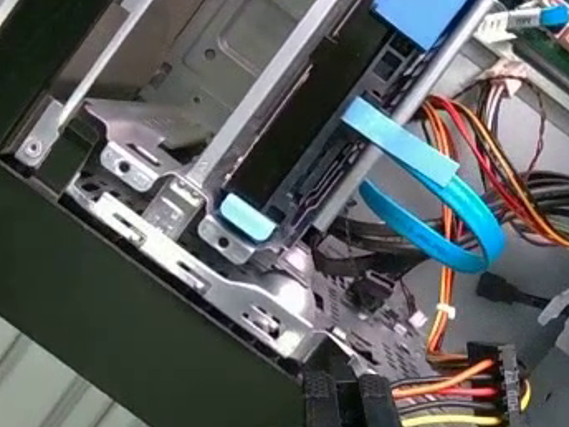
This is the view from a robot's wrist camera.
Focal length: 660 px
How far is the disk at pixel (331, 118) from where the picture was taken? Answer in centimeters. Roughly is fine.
19 cm
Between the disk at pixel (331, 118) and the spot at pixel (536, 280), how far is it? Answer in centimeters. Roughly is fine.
21 cm
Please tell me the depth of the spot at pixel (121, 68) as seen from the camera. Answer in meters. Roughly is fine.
0.26 m
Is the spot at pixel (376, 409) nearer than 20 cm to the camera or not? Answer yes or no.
Yes
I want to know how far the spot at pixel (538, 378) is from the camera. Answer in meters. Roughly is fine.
0.34 m
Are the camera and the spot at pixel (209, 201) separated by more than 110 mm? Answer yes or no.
Yes
